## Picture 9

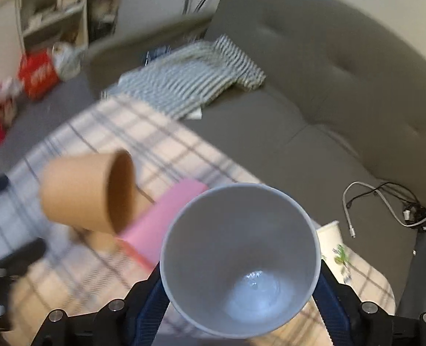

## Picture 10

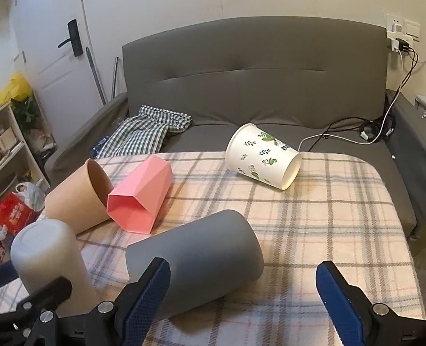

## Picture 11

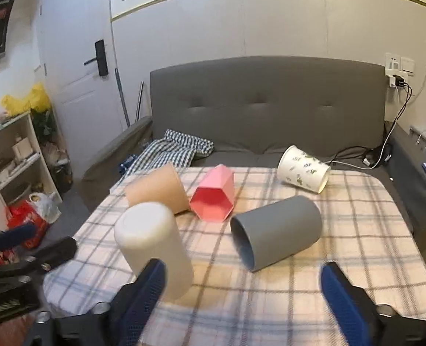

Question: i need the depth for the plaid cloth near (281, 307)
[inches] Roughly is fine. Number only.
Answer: 8

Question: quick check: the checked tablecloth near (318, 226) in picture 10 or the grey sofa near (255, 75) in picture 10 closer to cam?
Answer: checked tablecloth

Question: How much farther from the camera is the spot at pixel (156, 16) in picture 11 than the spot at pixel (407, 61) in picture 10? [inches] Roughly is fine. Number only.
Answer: 15

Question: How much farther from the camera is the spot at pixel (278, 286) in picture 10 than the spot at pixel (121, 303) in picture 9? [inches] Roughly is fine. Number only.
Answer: 4

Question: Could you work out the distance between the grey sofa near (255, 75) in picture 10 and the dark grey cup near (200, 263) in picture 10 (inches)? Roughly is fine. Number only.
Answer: 31

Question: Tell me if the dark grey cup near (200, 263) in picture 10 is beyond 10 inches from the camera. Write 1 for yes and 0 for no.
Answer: 0

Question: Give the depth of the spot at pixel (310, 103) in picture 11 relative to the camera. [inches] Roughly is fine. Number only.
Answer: 35

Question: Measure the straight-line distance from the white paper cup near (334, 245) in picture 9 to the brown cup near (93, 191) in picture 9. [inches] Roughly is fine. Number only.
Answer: 9

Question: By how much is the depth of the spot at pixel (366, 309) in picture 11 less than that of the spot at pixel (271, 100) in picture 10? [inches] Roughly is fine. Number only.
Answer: 30

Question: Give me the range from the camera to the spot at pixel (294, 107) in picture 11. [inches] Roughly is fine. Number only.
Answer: 36

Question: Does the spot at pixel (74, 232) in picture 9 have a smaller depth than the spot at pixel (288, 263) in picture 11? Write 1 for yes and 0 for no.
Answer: 1

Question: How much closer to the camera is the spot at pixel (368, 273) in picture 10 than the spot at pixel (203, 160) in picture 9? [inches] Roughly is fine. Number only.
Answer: 5

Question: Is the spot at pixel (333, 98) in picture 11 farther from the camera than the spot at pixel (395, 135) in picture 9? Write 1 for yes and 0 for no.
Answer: 1

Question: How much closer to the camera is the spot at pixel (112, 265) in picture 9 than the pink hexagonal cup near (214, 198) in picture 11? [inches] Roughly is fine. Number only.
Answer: 6

